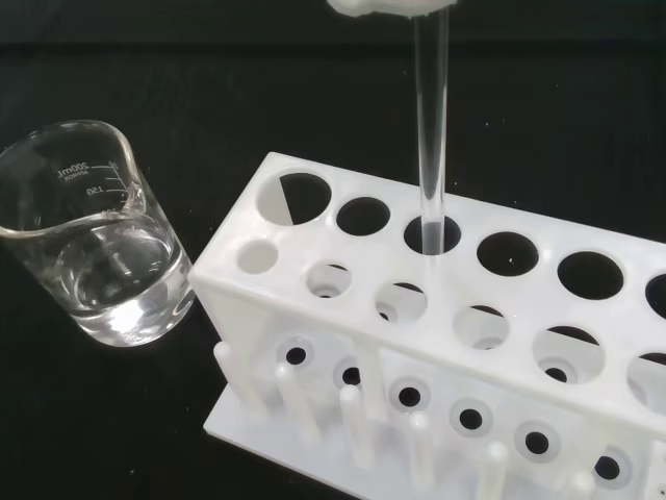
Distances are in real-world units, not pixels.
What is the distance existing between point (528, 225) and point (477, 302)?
39 millimetres

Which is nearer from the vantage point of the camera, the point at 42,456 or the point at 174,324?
the point at 42,456

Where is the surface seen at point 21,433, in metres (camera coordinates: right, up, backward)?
(-0.153, -0.089, -0.313)

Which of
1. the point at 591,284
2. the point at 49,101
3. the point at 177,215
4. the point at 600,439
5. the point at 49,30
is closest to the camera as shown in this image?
the point at 600,439

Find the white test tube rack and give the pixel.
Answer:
(489,311)

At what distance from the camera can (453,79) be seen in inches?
16.72

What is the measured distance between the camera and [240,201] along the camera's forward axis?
26.4 centimetres

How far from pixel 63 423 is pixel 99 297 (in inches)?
2.65

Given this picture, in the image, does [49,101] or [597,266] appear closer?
[597,266]

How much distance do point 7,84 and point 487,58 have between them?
13.96 inches

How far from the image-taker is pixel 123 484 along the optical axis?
29.1 cm

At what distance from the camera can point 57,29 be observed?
521 millimetres

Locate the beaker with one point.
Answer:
(88,244)

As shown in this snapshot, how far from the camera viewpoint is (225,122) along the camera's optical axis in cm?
42.9

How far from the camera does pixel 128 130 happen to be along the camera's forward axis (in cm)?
43.6

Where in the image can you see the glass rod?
(431,135)

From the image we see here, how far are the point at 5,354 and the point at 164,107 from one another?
19.5 cm

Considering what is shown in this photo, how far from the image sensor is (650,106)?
15.26 inches

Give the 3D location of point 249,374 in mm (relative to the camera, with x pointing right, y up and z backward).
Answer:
(-36, -51, -263)

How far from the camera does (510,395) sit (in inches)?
11.22
